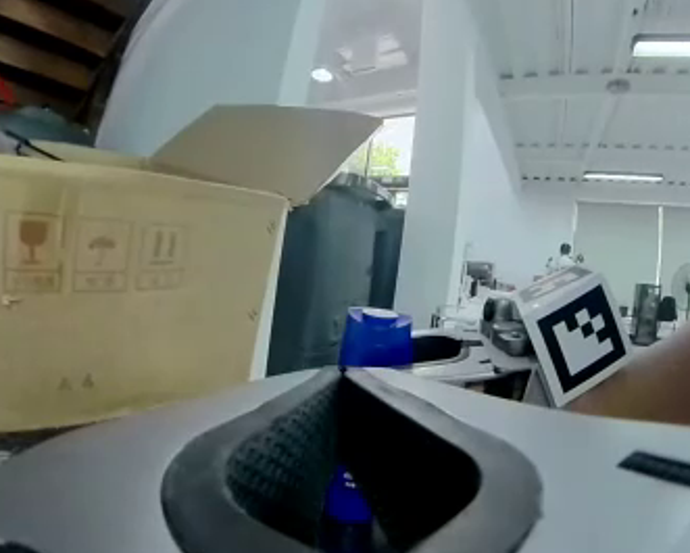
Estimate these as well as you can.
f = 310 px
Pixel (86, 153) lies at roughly 0.57 m from the camera.
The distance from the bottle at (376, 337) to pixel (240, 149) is 0.50 m.
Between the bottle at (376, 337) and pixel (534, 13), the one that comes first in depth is the bottle at (376, 337).
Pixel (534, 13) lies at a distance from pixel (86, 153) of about 2.81 m.
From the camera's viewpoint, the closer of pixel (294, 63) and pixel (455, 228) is pixel (294, 63).
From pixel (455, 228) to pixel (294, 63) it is 0.95 m.
